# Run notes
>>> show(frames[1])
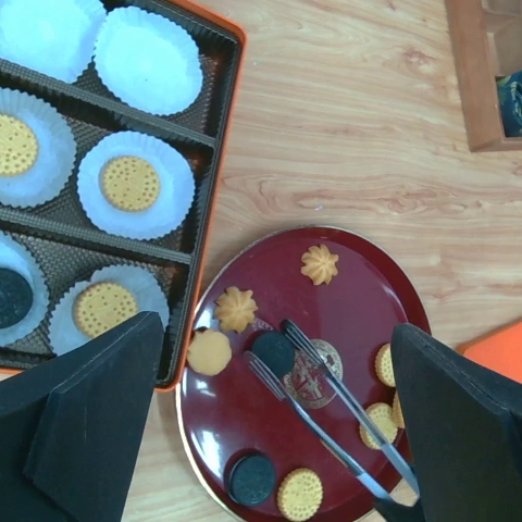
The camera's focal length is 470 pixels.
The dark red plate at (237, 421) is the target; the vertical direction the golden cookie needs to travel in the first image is down.
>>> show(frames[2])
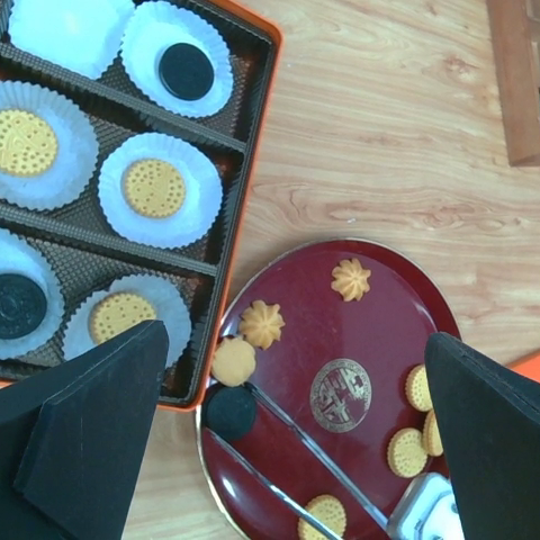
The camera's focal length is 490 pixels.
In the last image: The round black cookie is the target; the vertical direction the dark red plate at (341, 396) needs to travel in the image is up.
